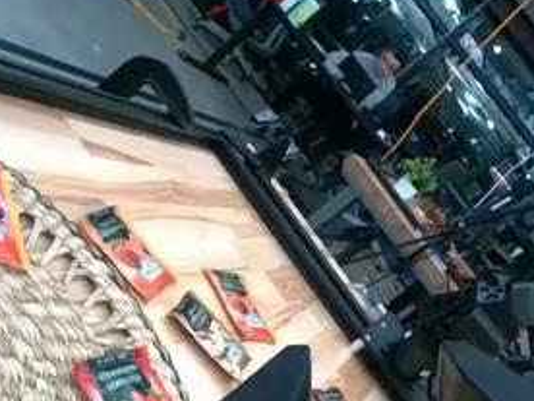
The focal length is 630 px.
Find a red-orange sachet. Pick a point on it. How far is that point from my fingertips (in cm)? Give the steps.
Where the fingertips would meet: pixel (381, 375), depth ≈ 11.0 cm
Red-orange sachet: pixel (227, 281), depth ≈ 57.4 cm
Forward = object depth − fingertip depth = 57.4 − 11.0 = 46.4 cm
Right of the fingertips ≈ -9.8 cm
Down from the fingertips ≈ -0.4 cm
Total distance = √(forward² + right² + down²) = √(46.4² + (-9.8)² + (-0.4)²) = 47.4 cm
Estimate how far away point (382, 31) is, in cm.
363.6
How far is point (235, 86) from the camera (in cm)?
386.2
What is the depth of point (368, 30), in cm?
364.6
